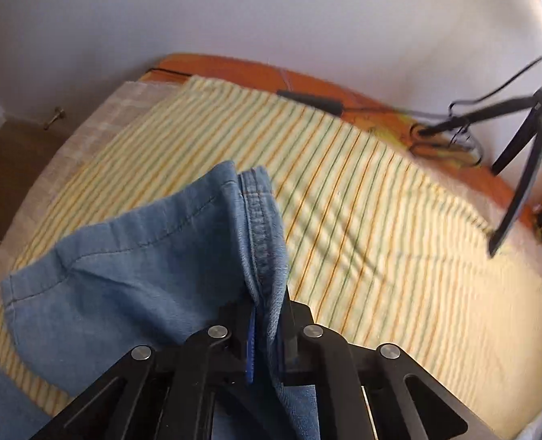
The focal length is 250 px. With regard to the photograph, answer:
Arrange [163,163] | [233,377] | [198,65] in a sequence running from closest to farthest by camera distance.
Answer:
[233,377] < [163,163] < [198,65]

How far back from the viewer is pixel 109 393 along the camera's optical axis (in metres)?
0.046

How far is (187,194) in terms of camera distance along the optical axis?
13.9 centimetres

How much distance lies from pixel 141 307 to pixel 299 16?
0.311 m

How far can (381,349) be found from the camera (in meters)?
0.066

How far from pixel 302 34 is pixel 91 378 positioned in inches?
14.37

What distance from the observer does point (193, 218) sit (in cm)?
13.6

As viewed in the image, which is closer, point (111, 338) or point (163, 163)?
point (111, 338)

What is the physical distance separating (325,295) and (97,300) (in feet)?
0.455

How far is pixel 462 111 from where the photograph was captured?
0.203 metres

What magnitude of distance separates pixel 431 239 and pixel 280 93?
0.650 feet

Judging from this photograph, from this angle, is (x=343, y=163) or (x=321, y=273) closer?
(x=321, y=273)

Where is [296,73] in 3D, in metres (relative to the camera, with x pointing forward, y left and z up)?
(0.275, -0.033, 0.187)

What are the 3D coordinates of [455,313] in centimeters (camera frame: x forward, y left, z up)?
(14.5, -14.7, -7.4)

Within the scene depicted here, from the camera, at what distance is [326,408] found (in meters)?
0.048

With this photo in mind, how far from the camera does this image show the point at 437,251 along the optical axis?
16.8 cm

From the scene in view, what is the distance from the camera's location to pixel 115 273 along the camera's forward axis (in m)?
0.121

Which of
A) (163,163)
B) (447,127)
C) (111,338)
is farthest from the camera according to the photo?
(447,127)

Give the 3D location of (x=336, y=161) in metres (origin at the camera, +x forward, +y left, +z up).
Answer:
(0.192, -0.053, 0.047)

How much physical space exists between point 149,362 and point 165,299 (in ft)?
0.218

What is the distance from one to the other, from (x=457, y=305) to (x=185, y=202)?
0.215m

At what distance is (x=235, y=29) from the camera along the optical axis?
24.1 centimetres

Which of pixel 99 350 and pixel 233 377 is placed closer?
pixel 233 377
